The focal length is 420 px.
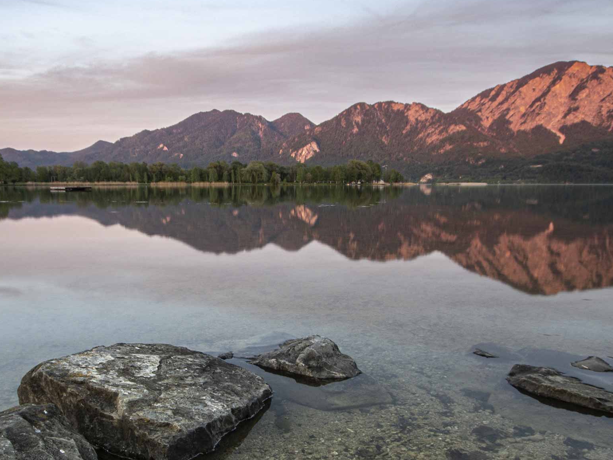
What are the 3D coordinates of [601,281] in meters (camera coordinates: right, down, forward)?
(13.26, 2.33, 19.92)

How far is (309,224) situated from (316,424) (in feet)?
107

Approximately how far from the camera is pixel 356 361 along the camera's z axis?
36.3ft

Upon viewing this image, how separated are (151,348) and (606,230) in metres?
40.4

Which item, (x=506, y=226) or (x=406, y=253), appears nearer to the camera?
(x=406, y=253)

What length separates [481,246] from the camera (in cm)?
2841

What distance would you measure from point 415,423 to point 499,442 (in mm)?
1455

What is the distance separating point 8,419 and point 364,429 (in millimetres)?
6115

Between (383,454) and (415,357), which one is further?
(415,357)

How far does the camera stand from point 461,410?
8.88 metres

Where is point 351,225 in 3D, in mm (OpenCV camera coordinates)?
(4105, -423, 39679)

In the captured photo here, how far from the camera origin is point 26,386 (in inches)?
315

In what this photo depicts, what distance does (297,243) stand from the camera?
1147 inches

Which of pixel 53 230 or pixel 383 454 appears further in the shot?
pixel 53 230

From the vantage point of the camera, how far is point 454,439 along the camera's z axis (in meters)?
7.89

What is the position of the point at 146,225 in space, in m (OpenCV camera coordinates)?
(-15.08, -0.43, 38.57)

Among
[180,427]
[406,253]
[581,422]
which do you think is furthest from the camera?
[406,253]

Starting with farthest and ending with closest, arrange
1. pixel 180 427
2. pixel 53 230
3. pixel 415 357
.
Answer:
pixel 53 230 → pixel 415 357 → pixel 180 427

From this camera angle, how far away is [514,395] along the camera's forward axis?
31.4 feet

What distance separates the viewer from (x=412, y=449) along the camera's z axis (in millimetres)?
7568

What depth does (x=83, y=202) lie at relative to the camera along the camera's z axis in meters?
73.9

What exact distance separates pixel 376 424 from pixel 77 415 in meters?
5.68

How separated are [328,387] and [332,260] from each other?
1402 cm
